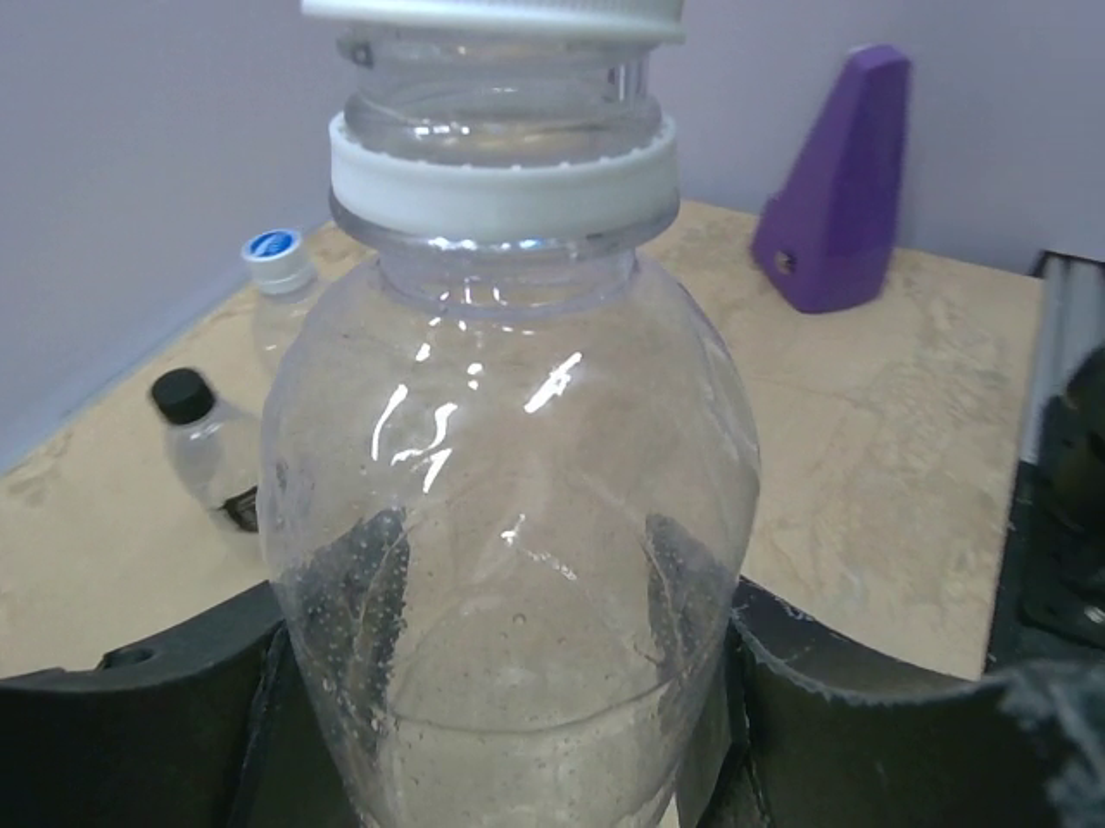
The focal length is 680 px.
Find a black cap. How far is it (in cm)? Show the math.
Location: (182, 395)
Edges: (166, 373), (200, 420)
Span in pixels = sqrt((200 - 166)**2 + (420 - 373)**2) = 58 px
True span ~ 3.2 cm
Distance = focal length * true span / span in pixels = 680 * 3.2 / 58 = 37.5 cm
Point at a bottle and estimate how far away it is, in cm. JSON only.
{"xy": [213, 440], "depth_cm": 38.0}
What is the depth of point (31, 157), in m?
0.524
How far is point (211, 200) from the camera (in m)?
0.663
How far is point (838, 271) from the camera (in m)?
0.562
